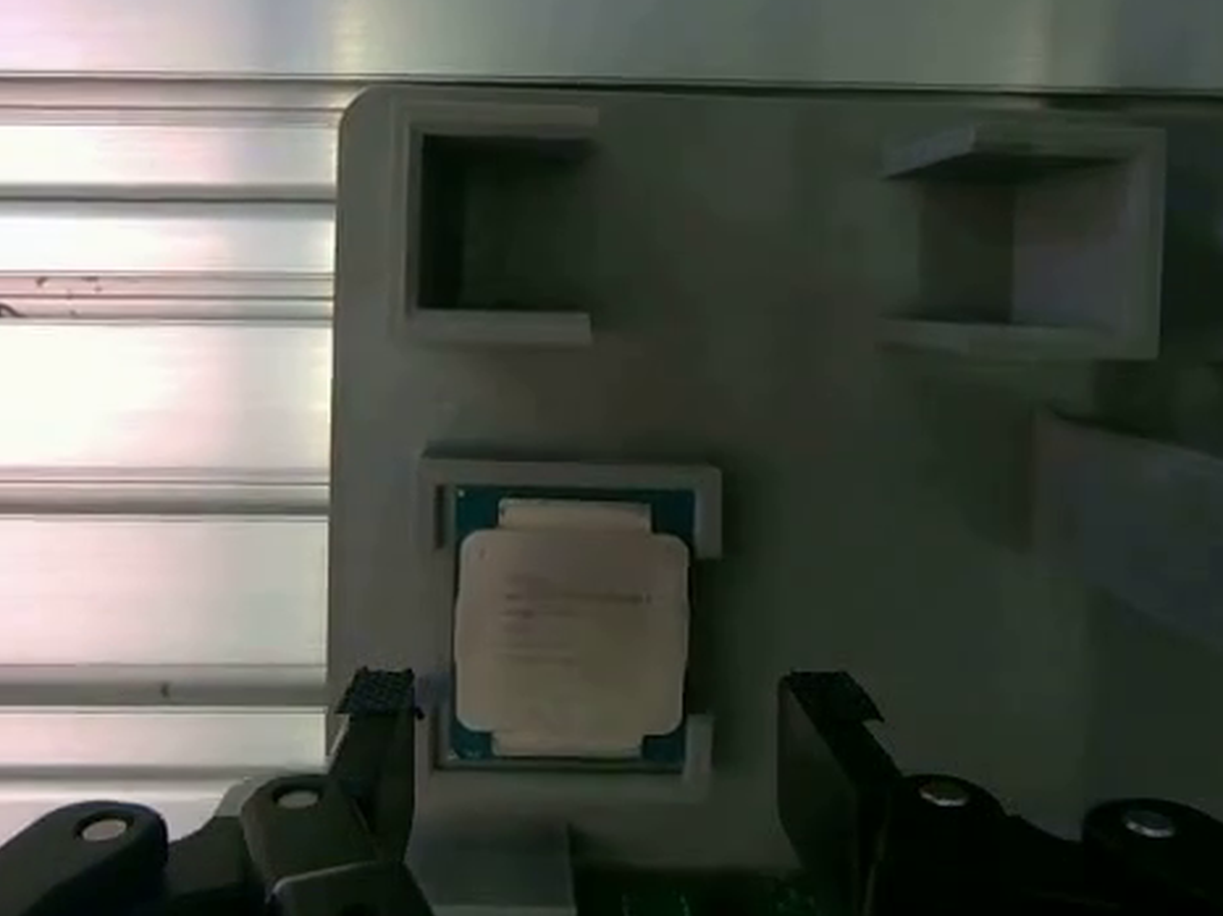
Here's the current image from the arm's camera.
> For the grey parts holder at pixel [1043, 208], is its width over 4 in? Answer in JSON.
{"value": false}
